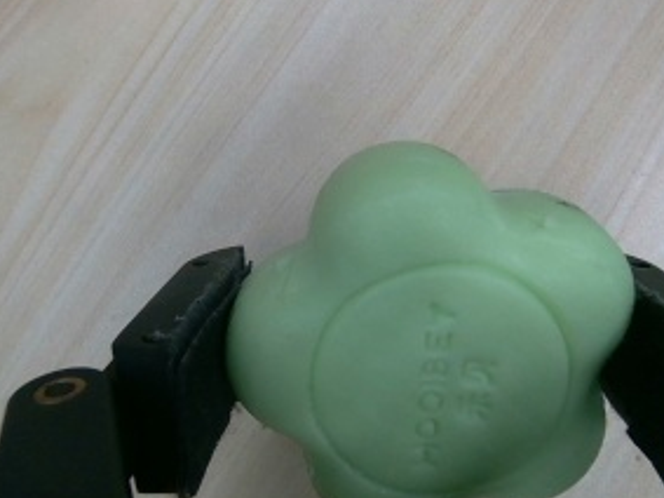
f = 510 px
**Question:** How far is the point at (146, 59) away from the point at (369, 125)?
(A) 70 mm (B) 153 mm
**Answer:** A

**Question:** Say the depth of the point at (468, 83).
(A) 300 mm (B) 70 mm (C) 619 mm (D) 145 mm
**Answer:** D

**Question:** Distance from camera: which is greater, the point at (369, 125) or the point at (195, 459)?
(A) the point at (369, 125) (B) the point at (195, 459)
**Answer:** A

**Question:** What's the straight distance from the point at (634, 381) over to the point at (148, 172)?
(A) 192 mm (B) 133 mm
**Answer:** B

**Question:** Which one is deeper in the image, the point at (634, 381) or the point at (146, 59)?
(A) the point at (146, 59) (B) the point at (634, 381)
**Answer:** A

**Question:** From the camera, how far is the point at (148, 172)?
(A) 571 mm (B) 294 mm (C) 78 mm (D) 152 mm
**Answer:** D

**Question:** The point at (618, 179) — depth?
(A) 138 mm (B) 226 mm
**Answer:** A

